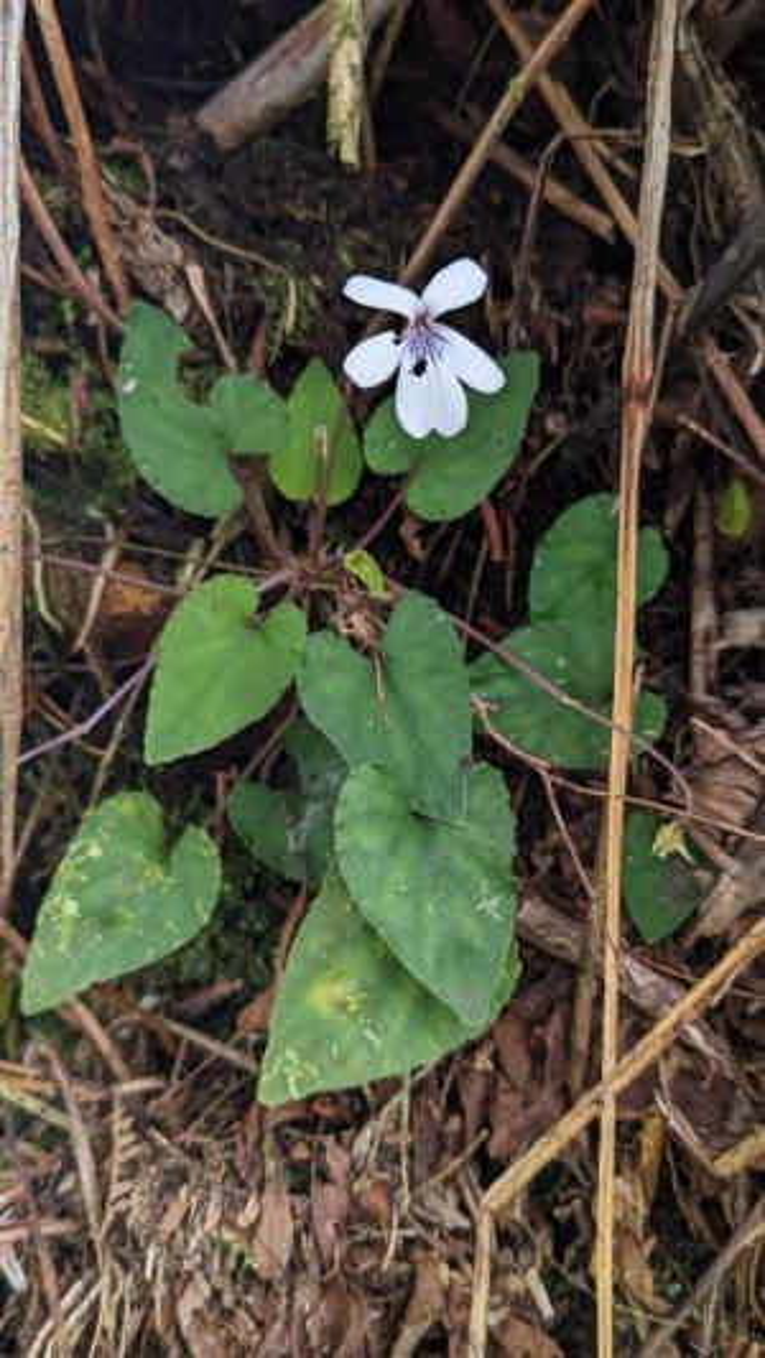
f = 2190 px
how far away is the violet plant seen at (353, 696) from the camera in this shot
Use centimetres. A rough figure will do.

about 29 centimetres

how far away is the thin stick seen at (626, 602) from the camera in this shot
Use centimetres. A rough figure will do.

about 30 centimetres

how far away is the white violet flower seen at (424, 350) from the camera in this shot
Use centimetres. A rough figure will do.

about 29 centimetres

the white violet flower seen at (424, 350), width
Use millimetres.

about 20 millimetres

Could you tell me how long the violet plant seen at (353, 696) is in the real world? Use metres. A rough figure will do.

about 0.11 metres

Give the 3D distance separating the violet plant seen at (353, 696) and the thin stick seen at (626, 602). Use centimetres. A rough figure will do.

about 4 centimetres

